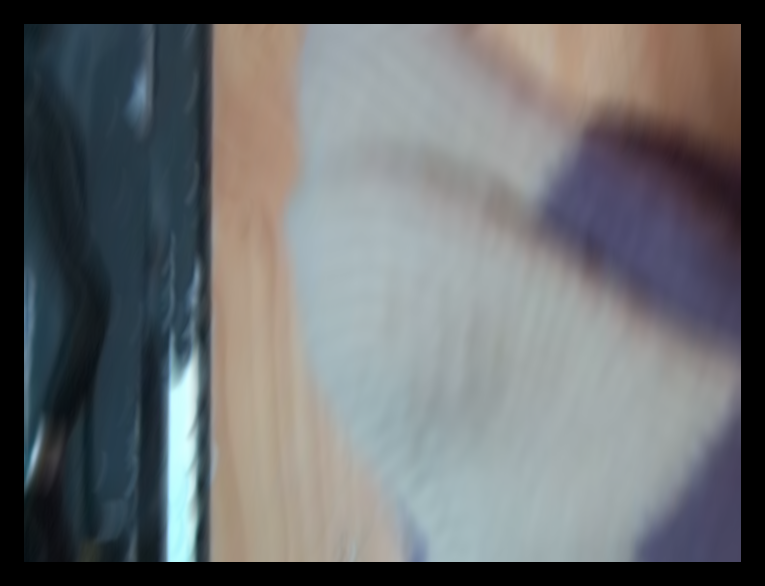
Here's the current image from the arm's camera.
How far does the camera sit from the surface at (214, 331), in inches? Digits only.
6.5
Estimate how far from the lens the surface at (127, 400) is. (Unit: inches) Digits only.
7.1
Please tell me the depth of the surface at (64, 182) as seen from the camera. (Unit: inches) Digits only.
8.1
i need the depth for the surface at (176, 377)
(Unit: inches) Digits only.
6.8
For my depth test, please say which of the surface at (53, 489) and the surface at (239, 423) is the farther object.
surface at (53, 489)
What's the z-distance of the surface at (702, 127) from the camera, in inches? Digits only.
4.1
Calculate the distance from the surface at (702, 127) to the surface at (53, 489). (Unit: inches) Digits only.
6.9
